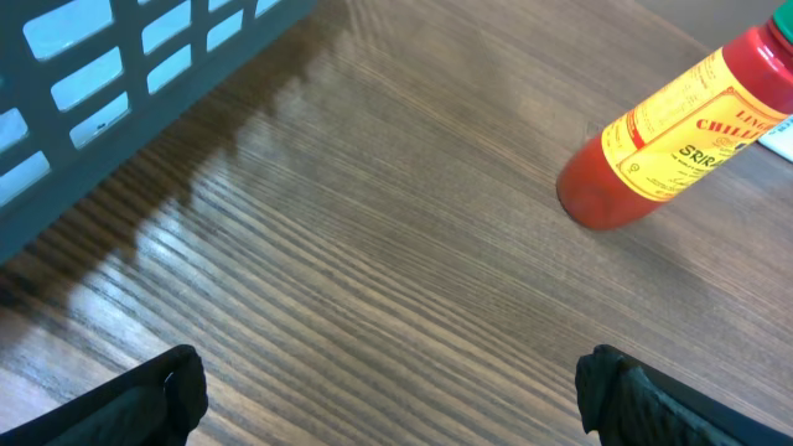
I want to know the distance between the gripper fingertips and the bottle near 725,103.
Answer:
207 mm.
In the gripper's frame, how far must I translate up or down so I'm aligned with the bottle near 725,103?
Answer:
40 mm up.
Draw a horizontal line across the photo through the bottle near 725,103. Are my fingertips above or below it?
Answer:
Below.
